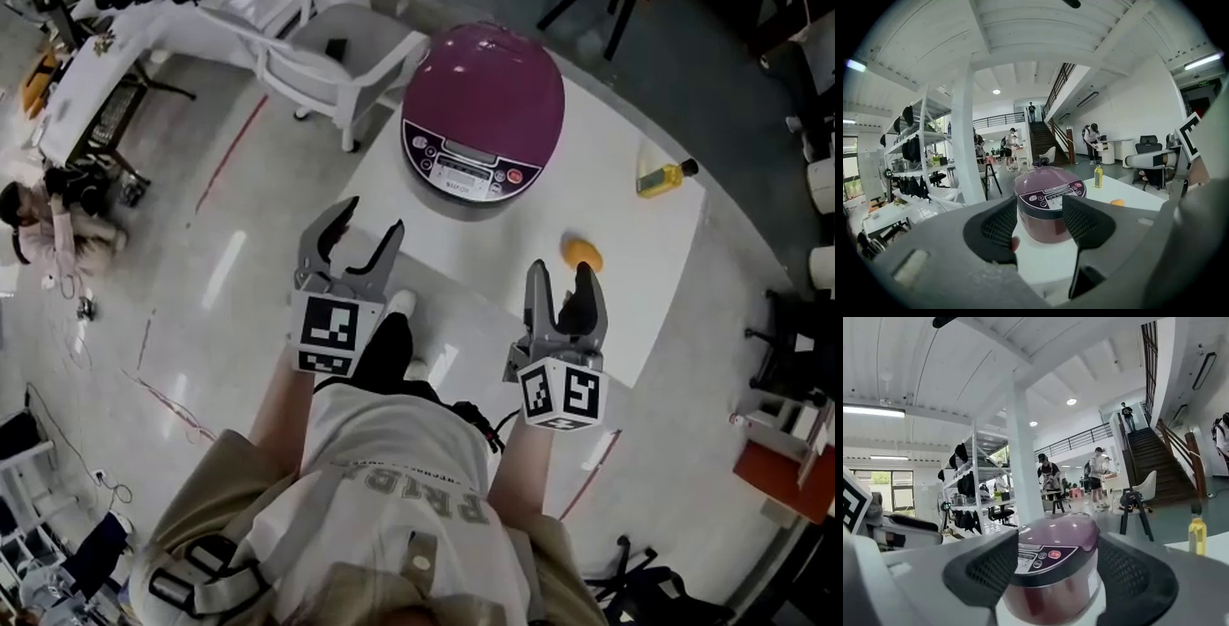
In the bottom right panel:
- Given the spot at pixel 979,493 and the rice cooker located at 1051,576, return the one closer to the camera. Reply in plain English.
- Comparing the spot at pixel 979,493 and the rice cooker located at 1051,576, the smaller distance from the camera belongs to the rice cooker located at 1051,576.
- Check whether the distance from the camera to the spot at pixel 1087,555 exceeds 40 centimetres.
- No
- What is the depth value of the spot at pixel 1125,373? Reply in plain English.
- The camera sees the spot at pixel 1125,373 at a depth of 460 centimetres.
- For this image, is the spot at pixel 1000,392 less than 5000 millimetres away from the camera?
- Yes
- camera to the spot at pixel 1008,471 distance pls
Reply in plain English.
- The z-distance from the camera to the spot at pixel 1008,471 is 172 centimetres.
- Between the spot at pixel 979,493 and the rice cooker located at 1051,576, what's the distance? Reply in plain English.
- The segment joining the spot at pixel 979,493 and the rice cooker located at 1051,576 has a length of 129 centimetres.
